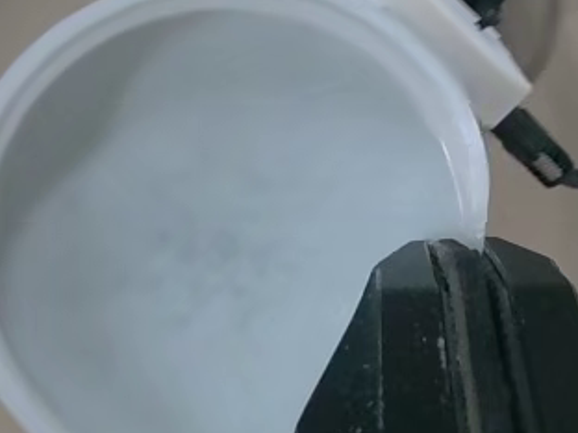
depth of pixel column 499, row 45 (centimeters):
16
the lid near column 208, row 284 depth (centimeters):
12
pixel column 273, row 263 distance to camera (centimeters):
12
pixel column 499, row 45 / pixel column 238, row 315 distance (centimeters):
9
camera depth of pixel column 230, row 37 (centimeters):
11
